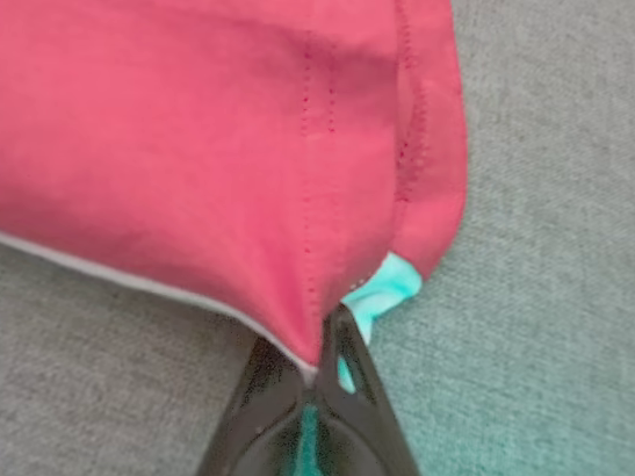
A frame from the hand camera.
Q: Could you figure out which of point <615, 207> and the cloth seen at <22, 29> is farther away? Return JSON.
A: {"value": "point <615, 207>"}
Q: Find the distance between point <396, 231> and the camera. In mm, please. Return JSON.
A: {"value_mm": 109}
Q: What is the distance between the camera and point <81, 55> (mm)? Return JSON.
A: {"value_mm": 105}
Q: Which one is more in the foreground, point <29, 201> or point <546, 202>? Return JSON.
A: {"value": "point <29, 201>"}
